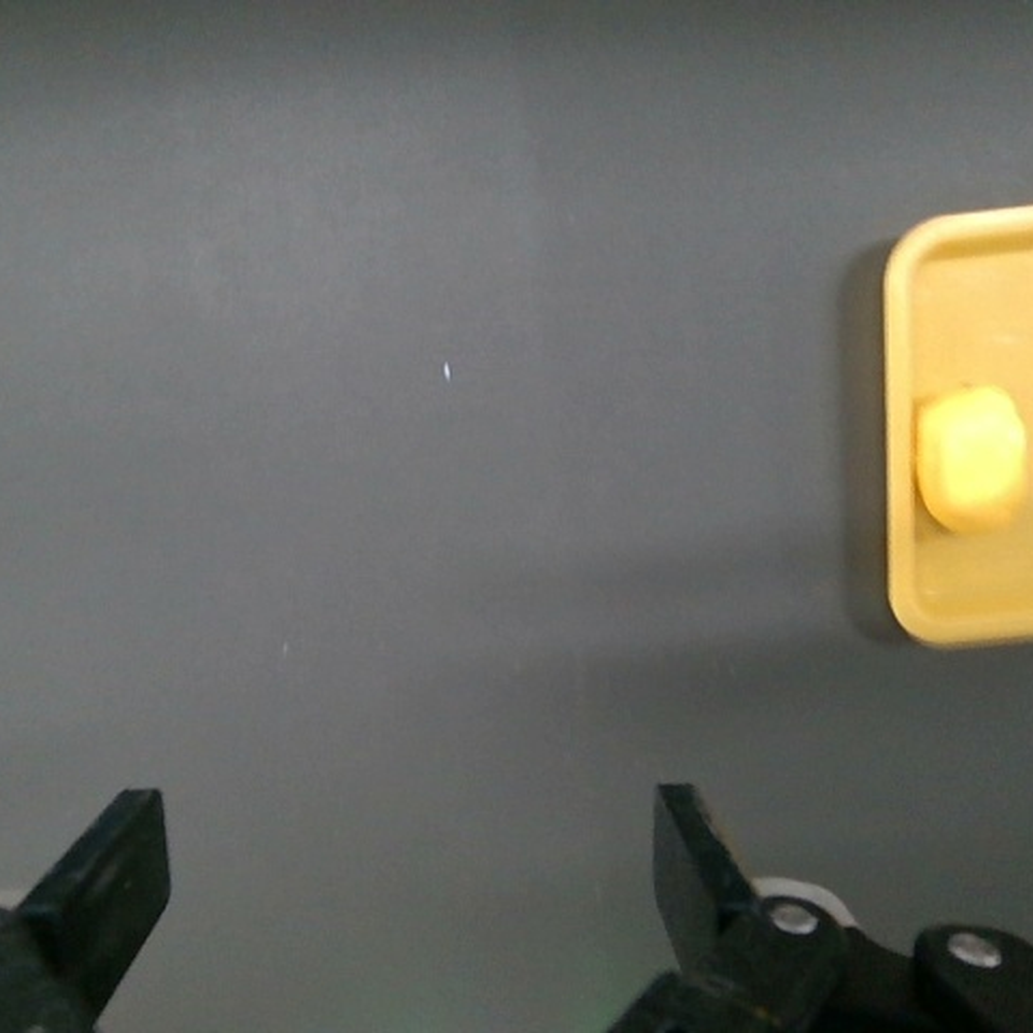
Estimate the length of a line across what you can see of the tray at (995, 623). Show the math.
Real span: about 26.3 cm
Edges: (1013, 209), (1013, 638)
Span in pixels = 638 - 209 = 429 px
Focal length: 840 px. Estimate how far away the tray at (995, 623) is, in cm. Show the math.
Depth = focal length * real span / span in pixels = 840 * 26.3 / 429 = 51.5 cm
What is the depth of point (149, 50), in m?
0.510
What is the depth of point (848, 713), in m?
0.571
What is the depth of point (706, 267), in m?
0.522
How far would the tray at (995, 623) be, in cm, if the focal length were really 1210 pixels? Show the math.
Depth = focal length * real span / span in pixels = 1210 * 26.3 / 429 = 74.2 cm
